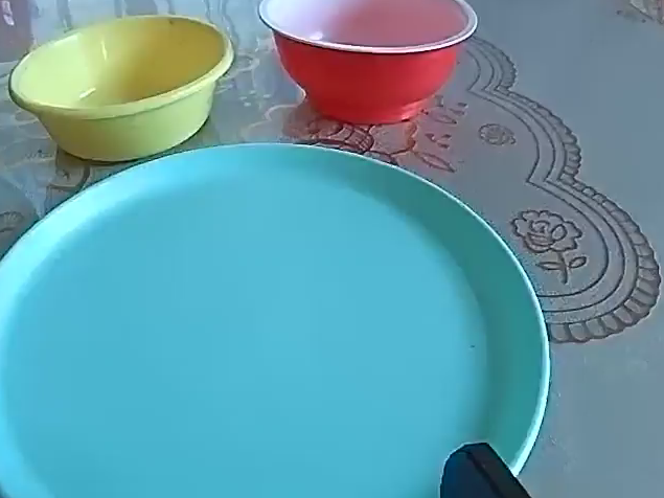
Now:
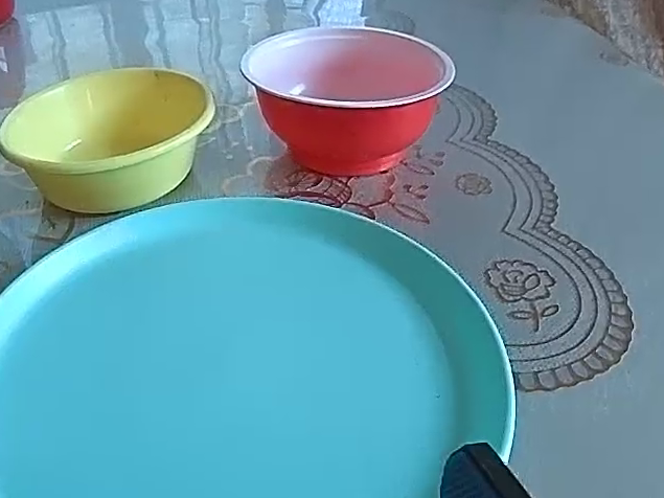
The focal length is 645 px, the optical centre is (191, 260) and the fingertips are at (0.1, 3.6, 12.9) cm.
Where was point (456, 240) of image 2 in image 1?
[481, 189]
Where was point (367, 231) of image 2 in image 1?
[394, 179]
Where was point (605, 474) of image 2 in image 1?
[638, 431]
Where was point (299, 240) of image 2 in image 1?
[326, 188]
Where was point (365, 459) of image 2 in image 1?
[399, 413]
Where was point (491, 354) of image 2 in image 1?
[524, 307]
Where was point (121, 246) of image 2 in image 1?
[139, 195]
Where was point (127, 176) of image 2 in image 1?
[144, 121]
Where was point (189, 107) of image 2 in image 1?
[207, 52]
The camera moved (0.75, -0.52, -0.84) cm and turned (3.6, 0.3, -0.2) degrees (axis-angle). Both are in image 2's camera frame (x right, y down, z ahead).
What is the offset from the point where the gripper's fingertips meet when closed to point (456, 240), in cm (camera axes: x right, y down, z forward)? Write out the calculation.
Same point in image 1: (481, 189)
Lens distortion: too large to triangulate
Estimated depth ≈ 28.4 cm
Right of the camera ≈ 12.4 cm
Down from the camera ≈ -0.9 cm
Offset = (right, down, depth) − fingertips = (12.4, -0.9, 28.4) − (0.1, 3.6, 12.9) = (12.3, -4.5, 15.5) cm
Would closing now pinch that exact spot? no
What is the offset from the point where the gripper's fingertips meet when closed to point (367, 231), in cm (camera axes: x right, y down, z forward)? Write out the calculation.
Same point in image 1: (394, 179)
Lens distortion: too large to triangulate
Estimated depth ≈ 27.8 cm
Right of the camera ≈ 7.8 cm
Down from the camera ≈ -1.3 cm
Offset = (right, down, depth) − fingertips = (7.8, -1.3, 27.8) − (0.1, 3.6, 12.9) = (7.7, -4.9, 14.9) cm
Would closing now pinch that exact spot? no
